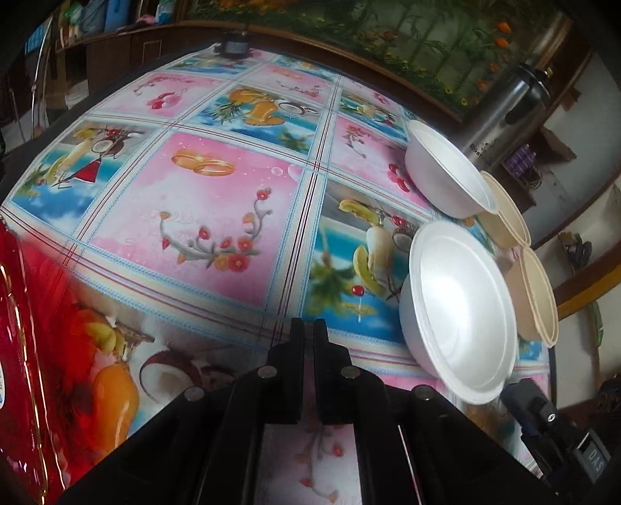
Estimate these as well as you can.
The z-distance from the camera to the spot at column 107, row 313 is 9.2 cm.
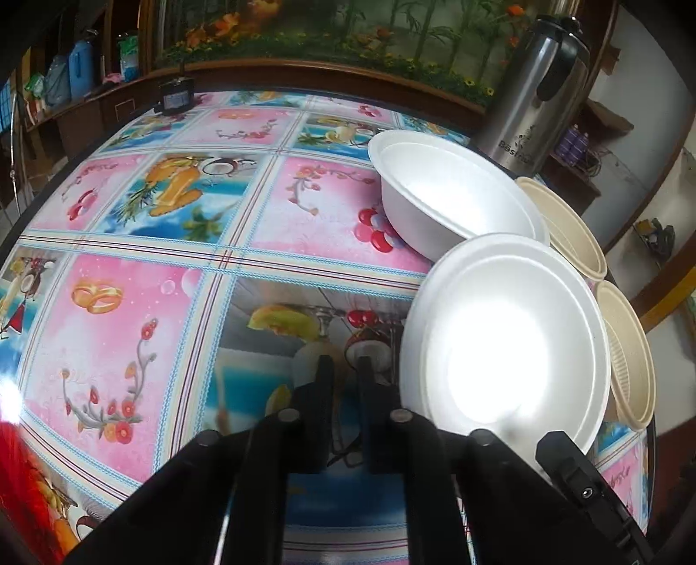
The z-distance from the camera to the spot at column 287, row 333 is 13.2 cm.
